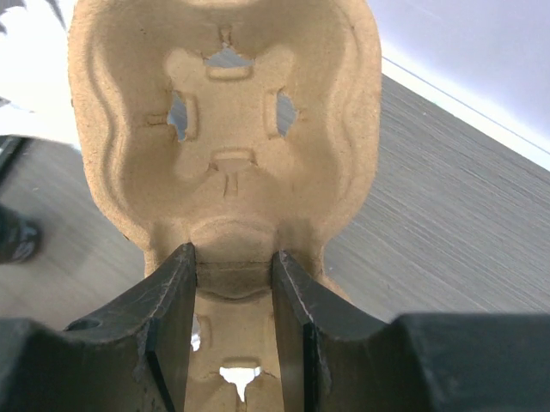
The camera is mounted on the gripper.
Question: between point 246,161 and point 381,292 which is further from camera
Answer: Point 381,292.

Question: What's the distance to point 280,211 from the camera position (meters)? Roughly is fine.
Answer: 0.14 meters.

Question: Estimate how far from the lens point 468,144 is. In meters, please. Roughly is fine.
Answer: 0.52 meters.

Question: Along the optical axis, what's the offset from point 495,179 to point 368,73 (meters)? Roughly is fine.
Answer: -0.38 meters.

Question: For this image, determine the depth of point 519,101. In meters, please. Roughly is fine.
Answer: 0.49 meters.

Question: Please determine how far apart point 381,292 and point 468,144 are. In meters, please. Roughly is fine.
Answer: 0.23 meters.

